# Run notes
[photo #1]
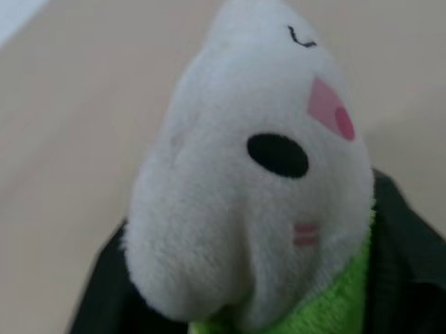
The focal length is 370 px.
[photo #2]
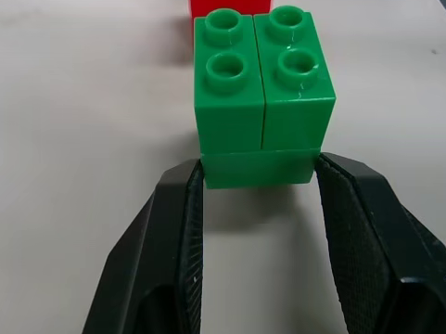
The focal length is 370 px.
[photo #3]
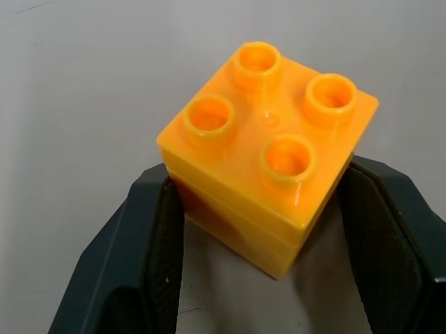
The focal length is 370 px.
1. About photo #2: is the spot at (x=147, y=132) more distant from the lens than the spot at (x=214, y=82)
Yes.
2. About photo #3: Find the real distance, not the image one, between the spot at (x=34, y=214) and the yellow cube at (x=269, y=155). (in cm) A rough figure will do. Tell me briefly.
Looks like 7 centimeters.
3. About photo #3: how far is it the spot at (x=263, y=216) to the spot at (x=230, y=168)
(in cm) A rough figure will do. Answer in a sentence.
My estimate is 1 centimeter.
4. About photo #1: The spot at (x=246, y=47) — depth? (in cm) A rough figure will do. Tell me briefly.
Around 7 centimeters.
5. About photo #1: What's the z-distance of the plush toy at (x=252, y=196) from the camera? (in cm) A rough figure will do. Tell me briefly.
About 6 centimeters.
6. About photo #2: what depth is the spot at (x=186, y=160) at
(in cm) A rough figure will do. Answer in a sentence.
It's roughly 11 centimeters from the lens.
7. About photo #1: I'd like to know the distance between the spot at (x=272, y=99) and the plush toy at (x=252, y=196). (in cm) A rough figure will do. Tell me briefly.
Roughly 2 centimeters in a straight line.
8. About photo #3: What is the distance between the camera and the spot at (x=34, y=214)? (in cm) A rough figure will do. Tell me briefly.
10 centimeters.
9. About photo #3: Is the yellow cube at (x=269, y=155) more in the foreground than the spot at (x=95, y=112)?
Yes.
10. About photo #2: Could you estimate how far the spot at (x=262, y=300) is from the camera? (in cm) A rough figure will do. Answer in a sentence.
I'd say 9 centimeters.
